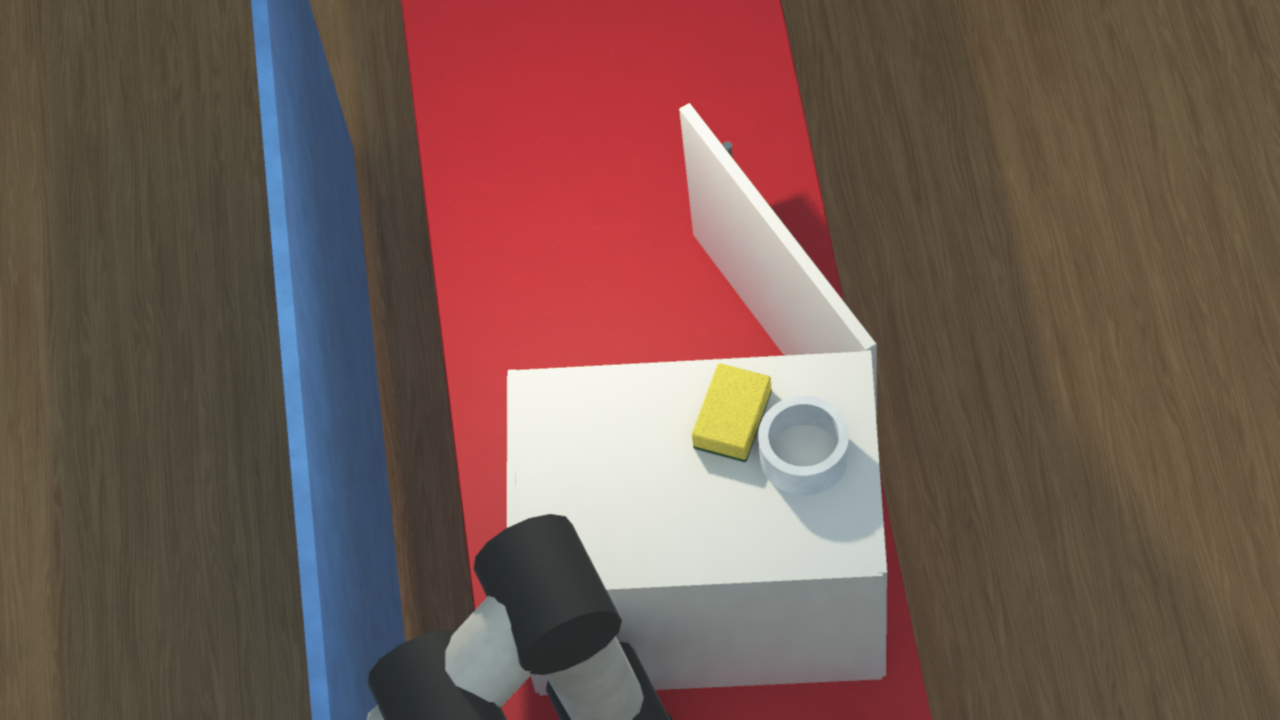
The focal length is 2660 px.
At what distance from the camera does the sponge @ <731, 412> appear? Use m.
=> 2.89 m
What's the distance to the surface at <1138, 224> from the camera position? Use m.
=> 4.13 m
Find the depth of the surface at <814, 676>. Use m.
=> 3.05 m
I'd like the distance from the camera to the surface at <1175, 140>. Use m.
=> 4.21 m
